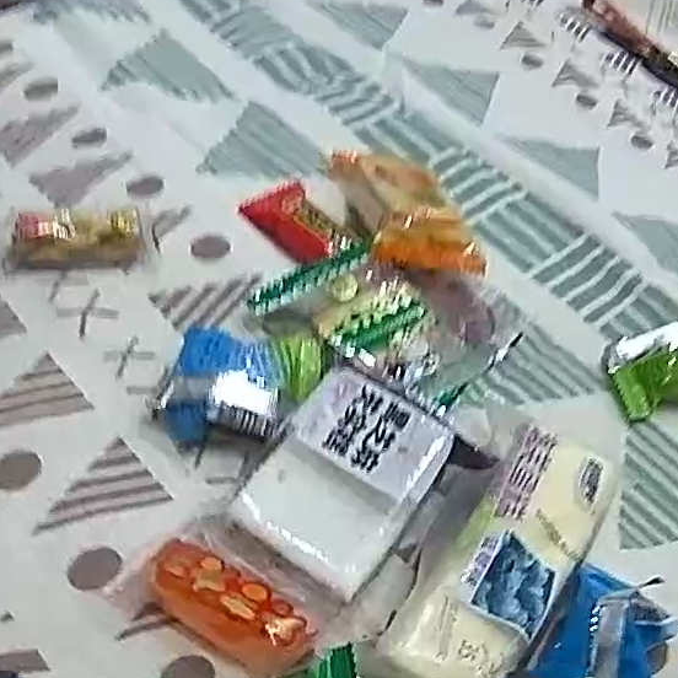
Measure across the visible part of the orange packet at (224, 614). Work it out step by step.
Real span ≈ 2.6 cm
Opposite edges: (206, 645), (252, 570)
Span in the image = √((252 − 206)² + (645 − 570)²) = 88 px
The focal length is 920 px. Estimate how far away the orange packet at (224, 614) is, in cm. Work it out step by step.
Depth = focal length × real span / span in the image = 920 × 2.6 / 88 = 27.2 cm
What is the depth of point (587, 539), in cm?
28.5
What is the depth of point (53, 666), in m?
0.255
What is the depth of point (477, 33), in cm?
55.5
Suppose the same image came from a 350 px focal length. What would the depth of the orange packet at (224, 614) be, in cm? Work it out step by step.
Depth = focal length × real span / span in the image = 350 × 2.6 / 88 = 10.3 cm
